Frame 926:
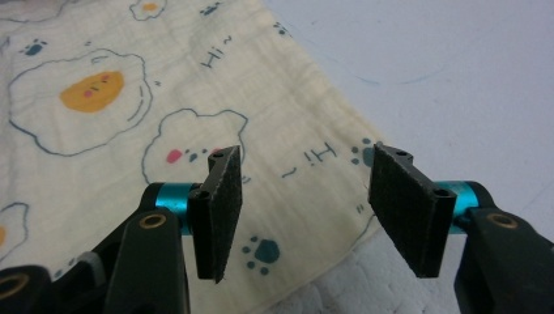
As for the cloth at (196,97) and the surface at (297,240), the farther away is the cloth at (196,97).
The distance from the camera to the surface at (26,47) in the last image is 0.195 meters.
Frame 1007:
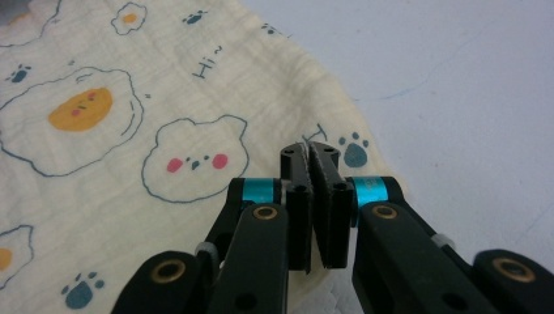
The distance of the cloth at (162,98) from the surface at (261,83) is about 0.058 meters.
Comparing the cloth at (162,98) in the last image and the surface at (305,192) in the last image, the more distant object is the cloth at (162,98) in the last image.
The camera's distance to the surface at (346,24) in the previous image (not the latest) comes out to 0.176 meters.
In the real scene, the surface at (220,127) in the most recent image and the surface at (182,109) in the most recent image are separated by 0.030 meters, point to point.
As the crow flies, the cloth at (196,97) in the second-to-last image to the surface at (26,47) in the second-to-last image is 0.139 meters.
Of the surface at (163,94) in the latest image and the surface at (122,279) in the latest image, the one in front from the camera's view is the surface at (122,279) in the latest image.
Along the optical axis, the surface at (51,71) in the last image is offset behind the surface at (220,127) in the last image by 0.050 meters.
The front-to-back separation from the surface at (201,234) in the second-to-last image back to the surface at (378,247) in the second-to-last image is 0.044 meters.
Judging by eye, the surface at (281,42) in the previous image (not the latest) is 0.173 meters from the camera.
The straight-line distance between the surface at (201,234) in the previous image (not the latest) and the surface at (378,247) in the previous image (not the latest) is 0.076 meters.
